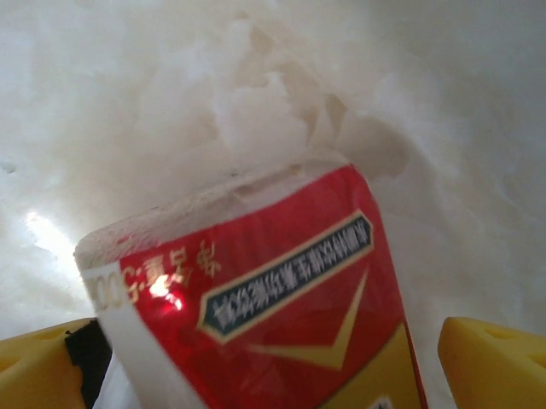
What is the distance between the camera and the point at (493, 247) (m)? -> 0.130 m
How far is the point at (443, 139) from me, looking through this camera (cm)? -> 12.6 cm
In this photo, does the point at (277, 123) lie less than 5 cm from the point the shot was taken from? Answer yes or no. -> No
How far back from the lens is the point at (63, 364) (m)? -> 0.074 m
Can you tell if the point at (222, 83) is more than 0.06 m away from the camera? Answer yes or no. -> Yes
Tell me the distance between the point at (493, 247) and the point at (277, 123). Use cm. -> 9.7 cm
